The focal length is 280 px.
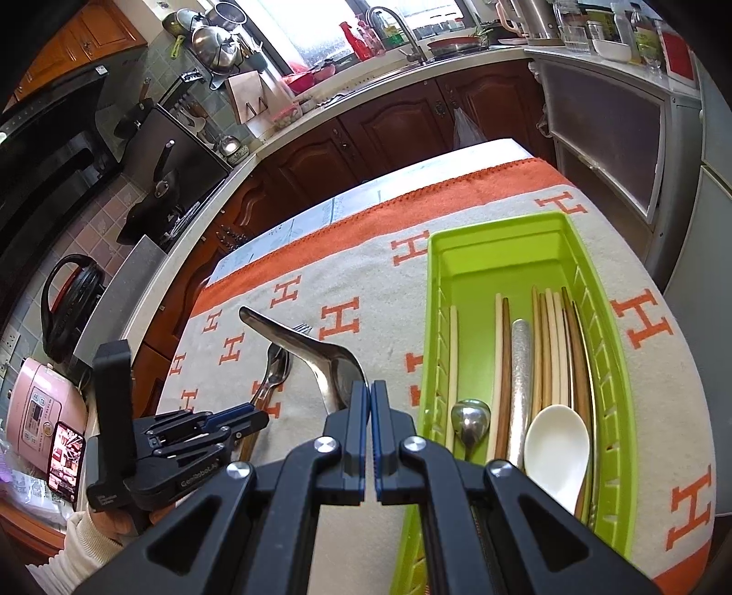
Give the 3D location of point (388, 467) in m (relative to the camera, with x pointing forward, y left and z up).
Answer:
(0.071, -0.006, -0.043)

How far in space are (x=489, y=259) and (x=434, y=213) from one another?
0.396ft

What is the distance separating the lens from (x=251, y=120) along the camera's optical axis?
37.61 inches

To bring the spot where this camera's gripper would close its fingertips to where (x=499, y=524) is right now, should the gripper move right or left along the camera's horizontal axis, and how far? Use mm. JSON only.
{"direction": "right", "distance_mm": 31}

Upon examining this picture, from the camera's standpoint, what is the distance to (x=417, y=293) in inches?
10.02

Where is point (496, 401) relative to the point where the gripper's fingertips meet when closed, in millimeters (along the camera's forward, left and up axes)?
(31, -82, -18)

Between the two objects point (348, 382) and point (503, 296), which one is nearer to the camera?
point (348, 382)

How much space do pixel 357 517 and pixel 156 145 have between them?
113.4 cm

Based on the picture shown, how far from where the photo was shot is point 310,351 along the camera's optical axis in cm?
15.9

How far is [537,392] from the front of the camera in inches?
5.84

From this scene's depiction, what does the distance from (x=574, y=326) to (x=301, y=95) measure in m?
1.572

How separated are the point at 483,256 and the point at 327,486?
0.211 meters

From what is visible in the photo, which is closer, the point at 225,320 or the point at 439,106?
the point at 225,320

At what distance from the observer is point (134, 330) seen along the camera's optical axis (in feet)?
1.384

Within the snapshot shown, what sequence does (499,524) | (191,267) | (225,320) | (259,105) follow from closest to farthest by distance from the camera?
1. (499,524)
2. (225,320)
3. (191,267)
4. (259,105)

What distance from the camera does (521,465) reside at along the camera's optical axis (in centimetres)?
12.6

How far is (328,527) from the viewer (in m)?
0.162

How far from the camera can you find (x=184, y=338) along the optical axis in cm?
45.4

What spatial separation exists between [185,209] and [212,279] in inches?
19.56

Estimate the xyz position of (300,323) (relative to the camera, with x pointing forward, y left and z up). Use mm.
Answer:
(308, 74, -9)

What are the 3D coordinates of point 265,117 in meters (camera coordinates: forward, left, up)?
(1.032, 0.490, 0.950)

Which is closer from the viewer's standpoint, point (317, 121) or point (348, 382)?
point (348, 382)

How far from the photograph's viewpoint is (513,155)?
1.042 ft

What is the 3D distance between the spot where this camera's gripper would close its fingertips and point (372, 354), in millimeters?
109

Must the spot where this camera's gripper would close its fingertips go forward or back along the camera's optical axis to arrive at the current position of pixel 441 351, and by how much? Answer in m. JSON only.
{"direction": "forward", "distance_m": 0.052}

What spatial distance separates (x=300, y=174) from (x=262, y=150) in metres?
0.186

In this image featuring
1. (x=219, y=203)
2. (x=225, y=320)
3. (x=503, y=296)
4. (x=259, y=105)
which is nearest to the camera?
(x=503, y=296)
